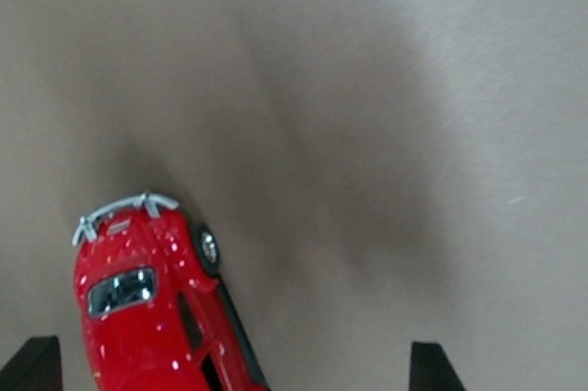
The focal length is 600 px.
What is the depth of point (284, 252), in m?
0.21
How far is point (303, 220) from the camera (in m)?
0.21
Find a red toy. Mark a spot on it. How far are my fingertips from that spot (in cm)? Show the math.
Where the fingertips would meet: pixel (241, 356), depth ≈ 16.4 cm
Red toy: pixel (178, 376), depth ≈ 18.2 cm
Forward = object depth − fingertip depth = 18.2 − 16.4 = 1.8 cm
Right of the fingertips ≈ -2.0 cm
Down from the fingertips ≈ 1.3 cm
Straight-line distance = √(forward² + right² + down²) = √(1.8² + (-2.0)² + 1.3²) = 3.0 cm
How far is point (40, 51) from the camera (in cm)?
20.6
